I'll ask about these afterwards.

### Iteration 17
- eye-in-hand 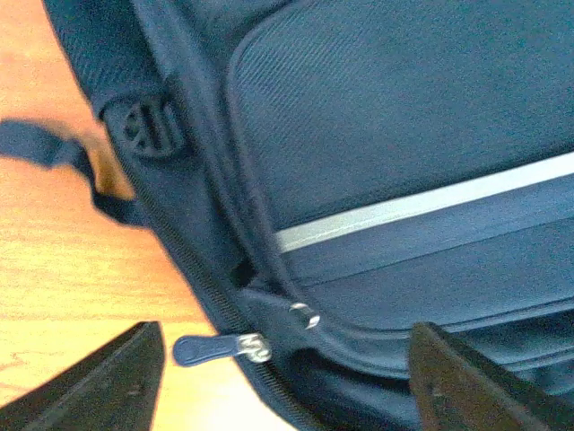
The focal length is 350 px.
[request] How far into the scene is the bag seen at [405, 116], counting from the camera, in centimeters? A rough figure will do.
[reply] Approximately 17 cm
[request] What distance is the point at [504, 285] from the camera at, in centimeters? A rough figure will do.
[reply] Approximately 17 cm

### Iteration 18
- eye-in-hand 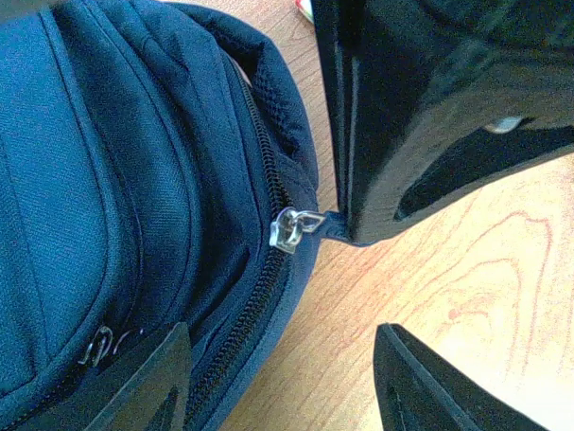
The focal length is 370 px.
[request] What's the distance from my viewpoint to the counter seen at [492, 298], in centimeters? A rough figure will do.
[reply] Approximately 16 cm
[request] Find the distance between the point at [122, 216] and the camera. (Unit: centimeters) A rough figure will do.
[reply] Approximately 12 cm
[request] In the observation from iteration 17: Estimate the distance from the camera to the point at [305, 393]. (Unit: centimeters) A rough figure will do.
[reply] Approximately 18 cm
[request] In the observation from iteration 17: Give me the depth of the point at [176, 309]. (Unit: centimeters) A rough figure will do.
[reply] Approximately 22 cm

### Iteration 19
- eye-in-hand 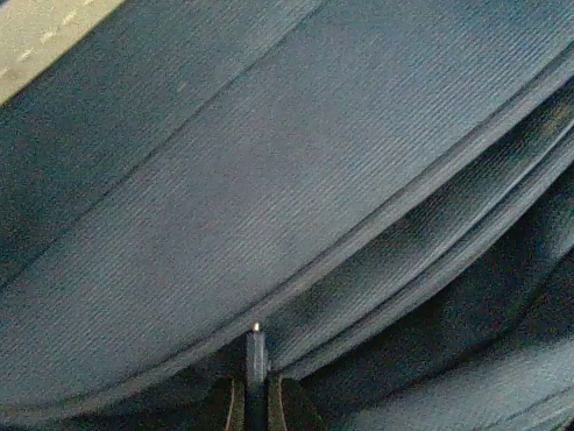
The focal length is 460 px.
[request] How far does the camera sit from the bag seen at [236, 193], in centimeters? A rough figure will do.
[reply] Approximately 8 cm
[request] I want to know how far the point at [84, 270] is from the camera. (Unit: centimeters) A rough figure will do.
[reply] Approximately 8 cm
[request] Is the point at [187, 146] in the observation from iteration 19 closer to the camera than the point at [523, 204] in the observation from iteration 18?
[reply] Yes

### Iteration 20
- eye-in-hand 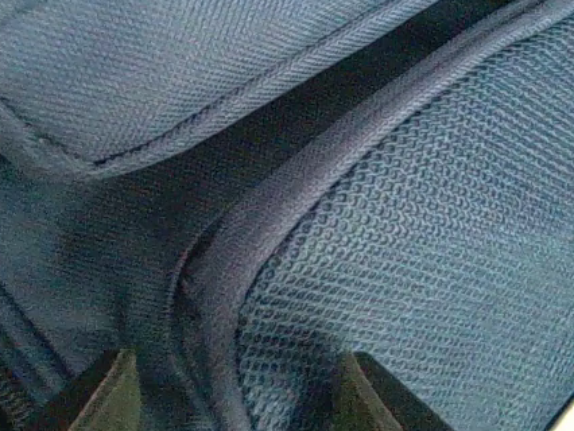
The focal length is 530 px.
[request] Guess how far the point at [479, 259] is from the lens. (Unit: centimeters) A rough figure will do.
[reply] Approximately 11 cm
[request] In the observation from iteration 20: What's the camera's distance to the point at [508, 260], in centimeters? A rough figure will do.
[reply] Approximately 11 cm
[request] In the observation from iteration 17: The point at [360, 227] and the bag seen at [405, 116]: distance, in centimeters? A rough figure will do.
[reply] Approximately 6 cm
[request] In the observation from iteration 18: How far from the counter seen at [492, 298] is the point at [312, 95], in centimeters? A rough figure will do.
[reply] Approximately 15 cm
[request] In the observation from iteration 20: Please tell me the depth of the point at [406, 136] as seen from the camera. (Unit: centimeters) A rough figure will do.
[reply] Approximately 9 cm
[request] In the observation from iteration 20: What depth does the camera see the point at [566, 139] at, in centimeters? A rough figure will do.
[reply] Approximately 11 cm
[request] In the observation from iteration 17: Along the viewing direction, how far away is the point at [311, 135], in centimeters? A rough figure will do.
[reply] Approximately 17 cm
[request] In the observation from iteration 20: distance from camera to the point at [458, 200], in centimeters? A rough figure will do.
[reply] Approximately 10 cm
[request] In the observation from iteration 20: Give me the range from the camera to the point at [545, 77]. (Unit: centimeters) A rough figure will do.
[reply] Approximately 11 cm
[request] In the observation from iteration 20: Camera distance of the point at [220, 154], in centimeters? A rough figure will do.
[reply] Approximately 10 cm
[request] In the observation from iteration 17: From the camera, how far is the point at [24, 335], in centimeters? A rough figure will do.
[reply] Approximately 21 cm
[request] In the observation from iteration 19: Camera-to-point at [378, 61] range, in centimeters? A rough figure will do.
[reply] Approximately 8 cm
